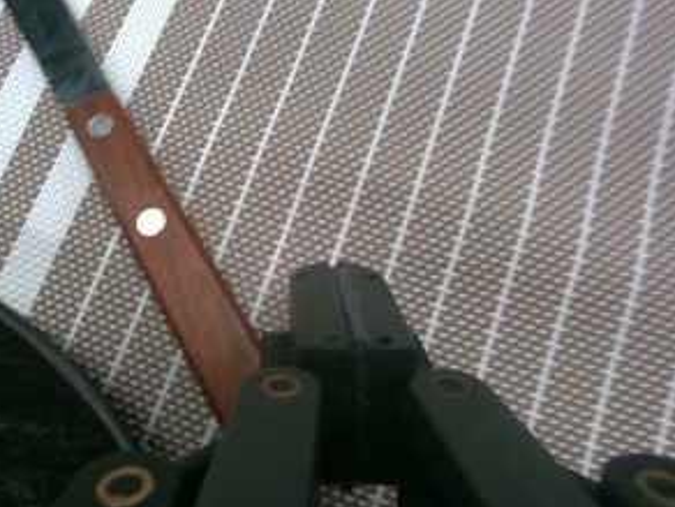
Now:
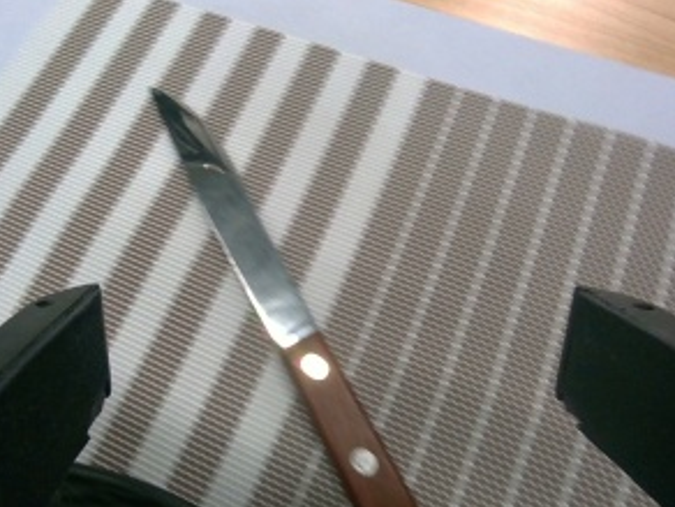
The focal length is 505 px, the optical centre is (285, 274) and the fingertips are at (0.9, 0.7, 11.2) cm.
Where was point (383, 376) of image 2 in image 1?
[194, 143]
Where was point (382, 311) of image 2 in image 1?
[196, 73]
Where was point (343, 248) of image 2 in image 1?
[154, 11]
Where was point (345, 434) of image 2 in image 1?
[132, 195]
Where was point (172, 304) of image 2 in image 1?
out of view
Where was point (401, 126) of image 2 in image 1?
out of view
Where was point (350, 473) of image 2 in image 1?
[134, 234]
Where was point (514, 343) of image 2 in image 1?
[342, 97]
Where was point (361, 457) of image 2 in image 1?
[149, 217]
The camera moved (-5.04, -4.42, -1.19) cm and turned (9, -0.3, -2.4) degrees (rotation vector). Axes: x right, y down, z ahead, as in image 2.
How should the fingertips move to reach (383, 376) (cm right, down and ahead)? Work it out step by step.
Same point in image 1: (194, 143)
Lens distortion: small
Without the rotation = (194, 143) rotated by (-9, 0.3, 2.4) degrees = (203, 222)
Shift in x = 203 - 383 = -180 px
Pixels from centre = 203 - 285 = -82 px
Depth = (focal length * move right - pixels from centre * move ahead) / shift = (505 * (-5.04) - (-82) * (-1.19)) / (-180) = (-2545.2 - 97.58) / (-180) = -2642.78 / (-180) = 14.7 cm
Right of the camera = (x - centre x) * depth / focal length = (383 - 285) * 14.7 / 505 = 2.9 cm
Down from the camera = (y - centre y) * depth / focal length = (376 - 274) * 14.7 / 505 = 3.0 cm
Offset = (right, down, depth) - fingertips = (2.9, 3.0, 14.7) - (0.9, 0.7, 11.2) = (2.0, 2.3, 3.5) cm
Between the fingers? no
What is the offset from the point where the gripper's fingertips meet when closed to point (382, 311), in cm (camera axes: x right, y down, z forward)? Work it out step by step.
Same point in image 1: (196, 73)
Lens distortion: small
Without the rotation = (196, 73) rotated by (-9, 0.3, 2.4) degrees = (209, 157)
Shift in x = 209 - 382 = -173 px
Pixels from centre = 209 - 285 = -76 px
Depth = (focal length * move right - pixels from centre * move ahead) / shift = (505 * (-5.04) - (-76) * (-1.19)) / (-173) = (-2545.2 - 90.44) / (-173) = -2635.64 / (-173) = 15.2 cm
Right of the camera = (x - centre x) * depth / focal length = (382 - 285) * 15.2 / 505 = 2.9 cm
Down from the camera = (y - centre y) * depth / focal length = (311 - 274) * 15.2 / 505 = 1.1 cm
Offset = (right, down, depth) - fingertips = (2.9, 1.1, 15.2) - (0.9, 0.7, 11.2) = (2.0, 0.4, 4.0) cm
Between the fingers? no
